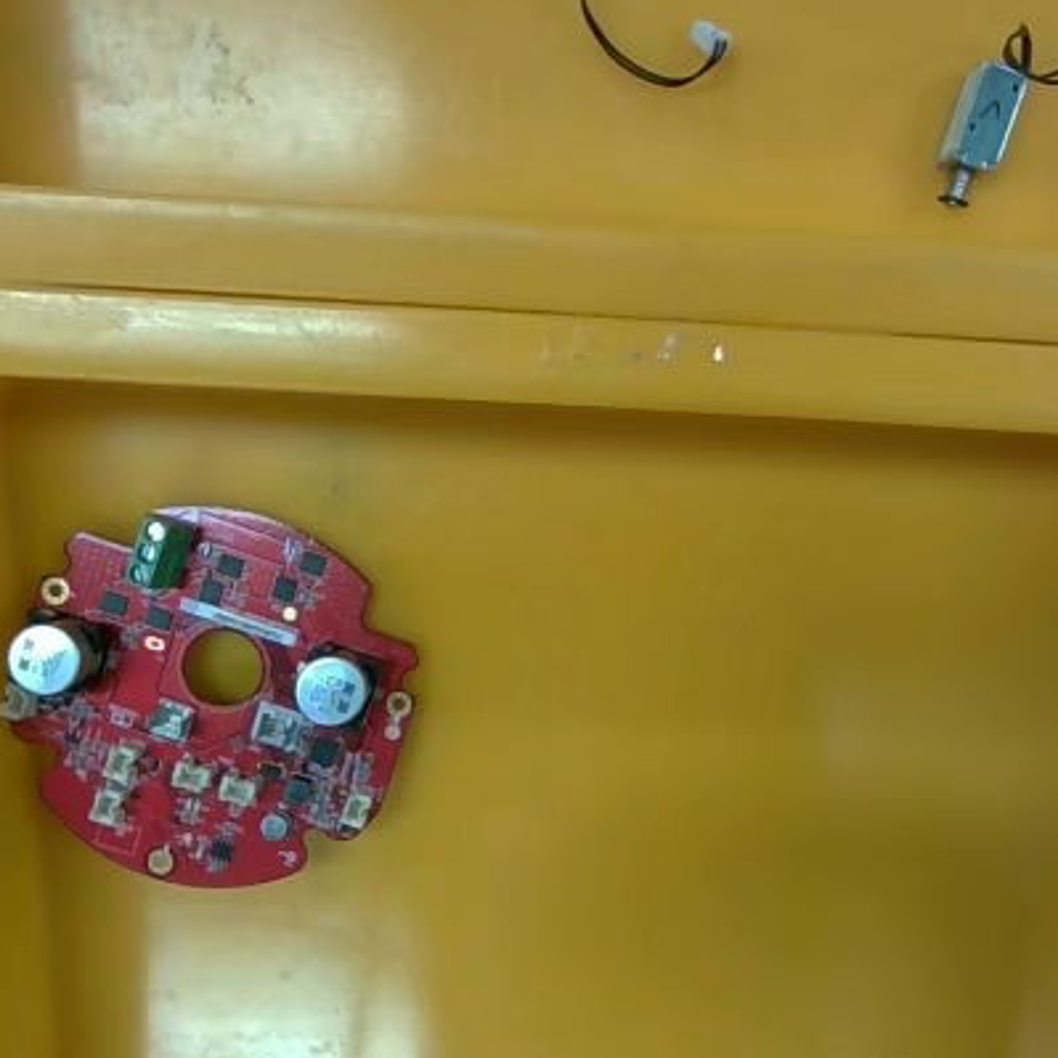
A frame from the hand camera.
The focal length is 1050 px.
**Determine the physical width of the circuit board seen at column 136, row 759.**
Looks like 8.8 centimetres.

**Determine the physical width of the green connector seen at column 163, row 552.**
Looks like 1.1 centimetres.

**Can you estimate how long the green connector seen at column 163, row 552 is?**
It measures roughly 1.6 centimetres.

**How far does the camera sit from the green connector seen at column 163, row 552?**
The camera is 23.3 centimetres from the green connector seen at column 163, row 552.

